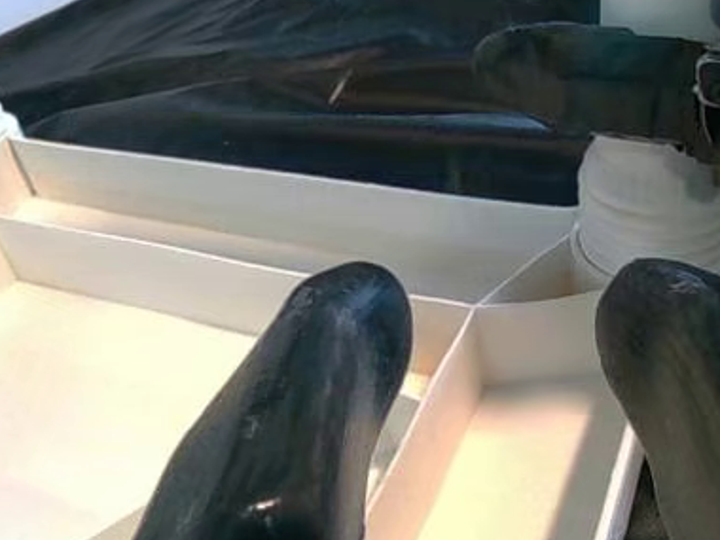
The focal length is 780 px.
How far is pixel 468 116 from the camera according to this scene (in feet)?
1.050

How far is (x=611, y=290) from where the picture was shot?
96mm

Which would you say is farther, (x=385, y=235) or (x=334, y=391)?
(x=385, y=235)

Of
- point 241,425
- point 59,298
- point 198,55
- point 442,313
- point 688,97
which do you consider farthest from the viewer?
point 198,55

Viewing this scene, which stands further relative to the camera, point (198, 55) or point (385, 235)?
point (198, 55)

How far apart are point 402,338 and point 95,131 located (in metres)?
0.308

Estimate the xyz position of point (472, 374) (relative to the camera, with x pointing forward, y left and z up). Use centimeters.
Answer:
(19.8, -2.9, -2.7)

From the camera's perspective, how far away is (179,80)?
398 mm

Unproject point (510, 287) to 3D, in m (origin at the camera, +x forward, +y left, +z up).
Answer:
(0.206, -0.041, -0.005)

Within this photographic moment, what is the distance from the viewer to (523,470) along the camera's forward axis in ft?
0.600

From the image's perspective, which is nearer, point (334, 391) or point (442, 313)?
point (334, 391)

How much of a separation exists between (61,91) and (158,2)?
0.578 ft

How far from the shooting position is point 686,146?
5.90 inches

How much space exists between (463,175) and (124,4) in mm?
356

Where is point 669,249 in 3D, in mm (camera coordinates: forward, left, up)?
(190, -80, 5)

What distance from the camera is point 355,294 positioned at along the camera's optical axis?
0.289ft

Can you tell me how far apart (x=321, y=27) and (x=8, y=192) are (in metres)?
0.206

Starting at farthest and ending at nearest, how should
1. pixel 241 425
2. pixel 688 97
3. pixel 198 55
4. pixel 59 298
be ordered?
pixel 198 55 → pixel 59 298 → pixel 688 97 → pixel 241 425

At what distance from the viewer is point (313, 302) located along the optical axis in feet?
0.282

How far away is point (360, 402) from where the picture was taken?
0.076 m

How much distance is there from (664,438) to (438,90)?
0.956 feet

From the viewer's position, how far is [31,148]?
31.6cm

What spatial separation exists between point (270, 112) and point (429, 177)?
0.302 ft
